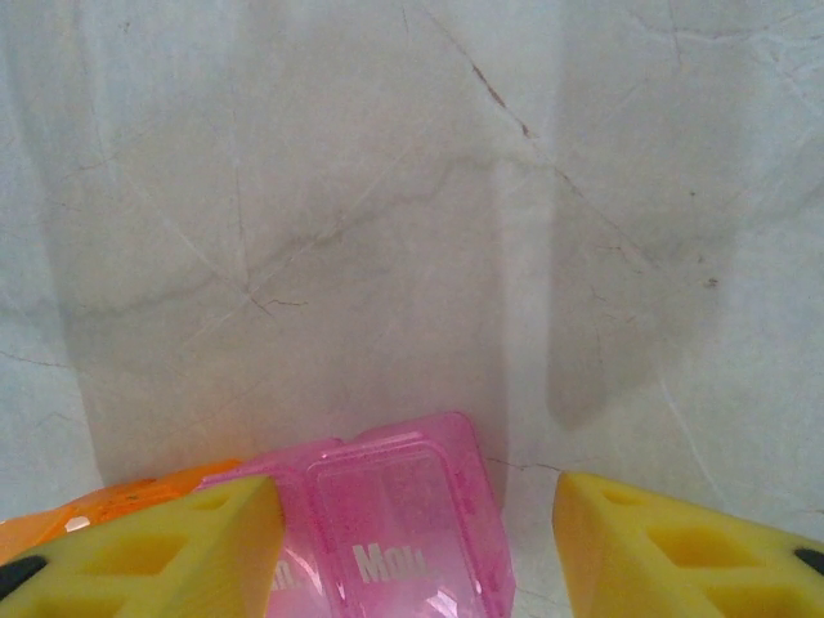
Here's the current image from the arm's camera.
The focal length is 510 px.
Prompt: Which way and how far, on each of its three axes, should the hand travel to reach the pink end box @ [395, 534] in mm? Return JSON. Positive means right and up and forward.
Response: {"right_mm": -3, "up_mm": 0, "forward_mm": -7}

